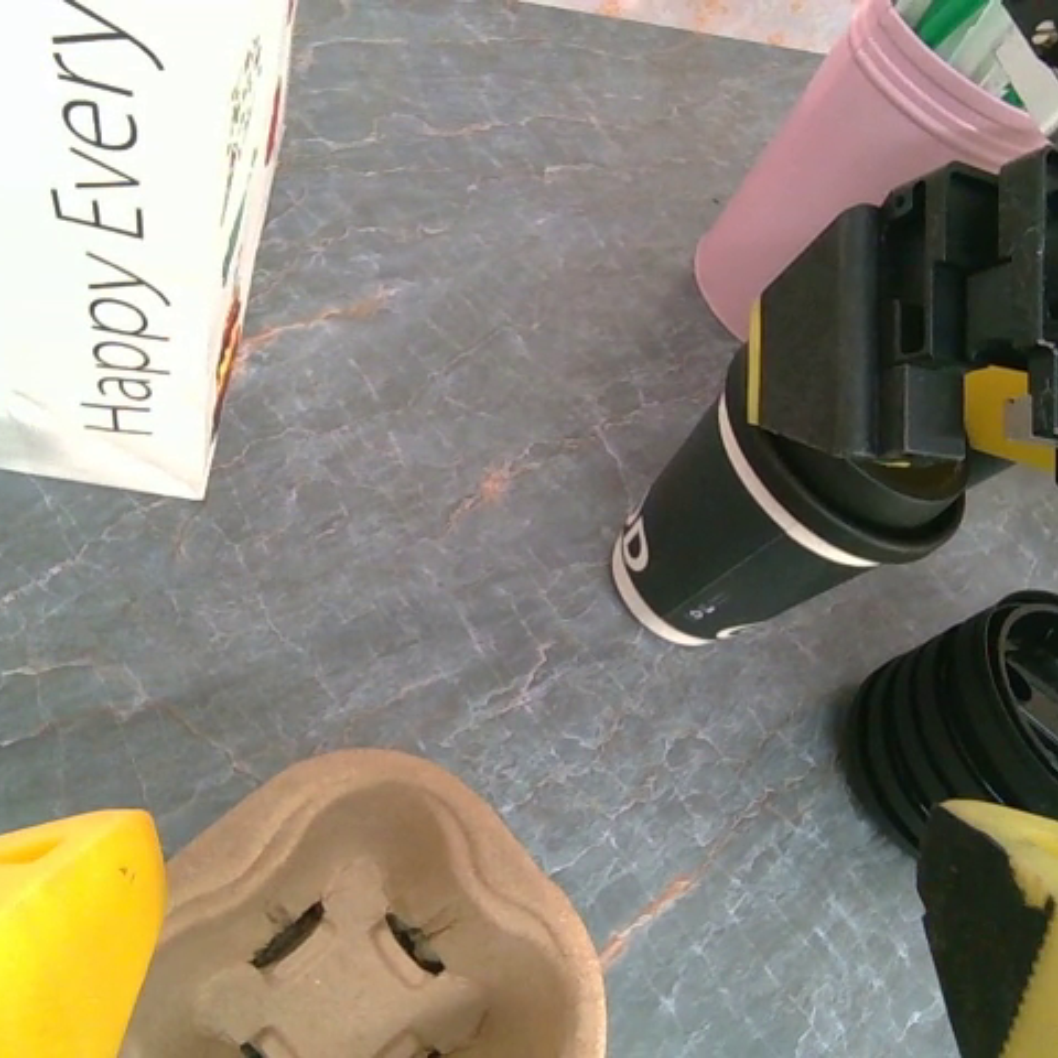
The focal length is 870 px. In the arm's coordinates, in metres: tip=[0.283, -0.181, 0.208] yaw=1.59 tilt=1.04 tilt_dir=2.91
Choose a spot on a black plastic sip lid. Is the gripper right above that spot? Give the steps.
Black plastic sip lid: pixel (1034, 710)
Where the gripper would land: (303, 967)
Gap right in the picture ≈ 0.239 m
Gap up in the picture ≈ 0.083 m
Picture right, in the arm's axes = (cos(yaw), sin(yaw)) = (cos(1.59), sin(1.59)) = (-0.019, 1.000)
Picture up, in the arm's axes = (-sin(yaw), cos(yaw)) = (-1.000, -0.019)
Move = gap right × picture right + gap up × picture up = 0.239 × (-0.019, 1.000) + 0.083 × (-1.000, -0.019) = (-0.088, 0.237) m
Goal = tip + move = (0.283, -0.181) + (-0.088, 0.237) = (0.195, 0.056) m
Length of the move = √((-0.088)² + 0.237²) = 0.253 m
Lined up (within 0.02 m)? 0.253 ≥ 0.02, so no
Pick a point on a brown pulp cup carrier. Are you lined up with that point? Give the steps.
Brown pulp cup carrier: pixel (360, 915)
Where the gripper would land: (303, 967)
Gap right in the picture ≈ 0.013 m
Gap up in the picture ≈ 0.013 m
Picture right, in the arm's axes = (cos(yaw), sin(yaw)) = (cos(1.59), sin(1.59)) = (-0.019, 1.000)
Picture up, in the arm's axes = (-sin(yaw), cos(yaw)) = (-1.000, -0.019)
Move = gap right × picture right + gap up × picture up = 0.013 × (-0.019, 1.000) + 0.013 × (-1.000, -0.019) = (-0.013, 0.013) m
Goal = tip + move = (0.283, -0.181) + (-0.013, 0.013) = (0.270, -0.168) m
Length of the move = √((-0.013)² + 0.013²) = 0.018 m
Lined up (within 0.02 m)? 0.018 < 0.02, so yes
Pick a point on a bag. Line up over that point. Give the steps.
Bag: pixel (51, 175)
Where the gripper would land: (303, 967)
Gap right in the picture ≈ -0.089 m
Gap up in the picture ≈ 0.147 m
Picture right, in the arm's axes = (cos(yaw), sin(yaw)) = (cos(1.59), sin(1.59)) = (-0.019, 1.000)
Picture up, in the arm's axes = (-sin(yaw), cos(yaw)) = (-1.000, -0.019)
Move = gap right × picture right + gap up × picture up = -0.089 × (-0.019, 1.000) + 0.147 × (-1.000, -0.019) = (-0.145, -0.092) m
Goal = tip + move = (0.283, -0.181) + (-0.145, -0.092) = (0.138, -0.273) m
Length of the move = √((-0.145)² + (-0.092)²) = 0.172 m
Lined up before the move (within 0.02 m)? 0.172 ≥ 0.02, so no
